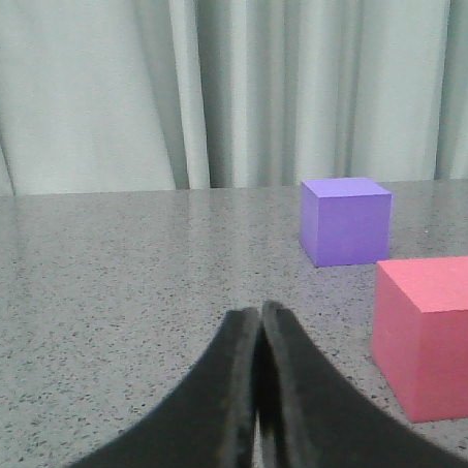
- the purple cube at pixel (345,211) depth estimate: 401 millimeters
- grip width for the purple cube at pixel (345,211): 76 millimeters
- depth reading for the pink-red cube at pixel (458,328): 227 millimeters
